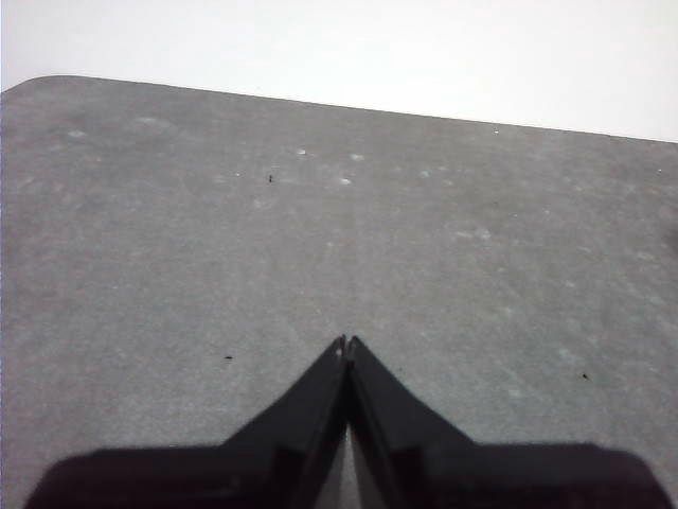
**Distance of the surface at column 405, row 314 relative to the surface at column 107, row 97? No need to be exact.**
They're about 52 cm apart.

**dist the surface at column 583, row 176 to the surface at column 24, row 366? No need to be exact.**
The distance is about 60 cm.

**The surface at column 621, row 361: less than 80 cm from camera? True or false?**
true

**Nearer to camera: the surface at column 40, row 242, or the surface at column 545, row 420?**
The surface at column 545, row 420 is closer.

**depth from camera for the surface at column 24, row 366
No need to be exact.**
Roughly 26 cm from the viewpoint.

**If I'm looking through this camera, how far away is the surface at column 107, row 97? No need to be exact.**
Looks like 63 cm.

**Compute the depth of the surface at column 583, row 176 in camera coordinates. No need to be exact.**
I'd say 60 cm.

